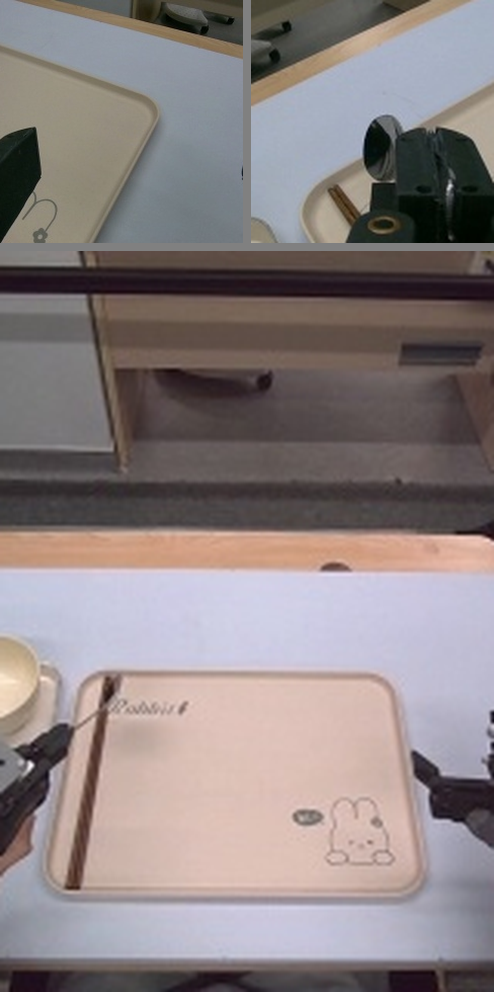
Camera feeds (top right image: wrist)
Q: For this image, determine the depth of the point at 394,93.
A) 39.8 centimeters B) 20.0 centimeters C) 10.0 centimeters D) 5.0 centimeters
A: A
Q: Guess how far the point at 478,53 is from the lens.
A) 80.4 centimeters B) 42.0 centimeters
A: B
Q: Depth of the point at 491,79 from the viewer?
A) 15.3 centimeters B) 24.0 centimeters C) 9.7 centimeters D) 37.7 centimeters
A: D
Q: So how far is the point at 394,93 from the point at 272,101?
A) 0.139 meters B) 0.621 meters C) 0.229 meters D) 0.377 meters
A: A
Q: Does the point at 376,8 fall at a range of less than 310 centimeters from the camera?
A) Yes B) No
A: A
